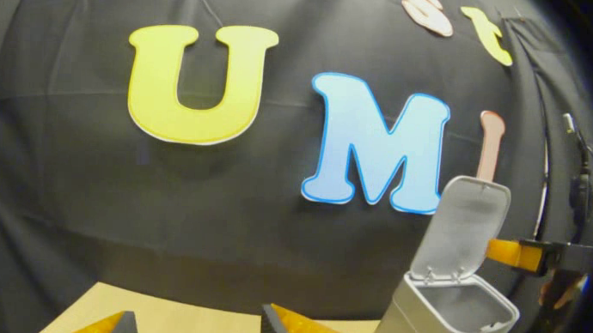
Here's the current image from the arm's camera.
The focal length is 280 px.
For this image, determine the depth of the spot at pixel [177, 210]. A rough figure will do. Spell it out. -> Five hundred eighty millimetres
For this image, determine the depth of the spot at pixel [341, 99]. A rough figure will do. Spell it out. -> Six hundred thirty-four millimetres
For this image, determine the depth of the spot at pixel [284, 131]. A rough figure will do. Spell it out. -> Six hundred twenty-two millimetres
For this image, determine the depth of the spot at pixel [231, 130]. A rough figure will do. Spell it out. -> Five hundred ninety-six millimetres
For this image, determine the depth of the spot at pixel [368, 229]. A rough figure will do. Spell it out. -> Six hundred forty-nine millimetres
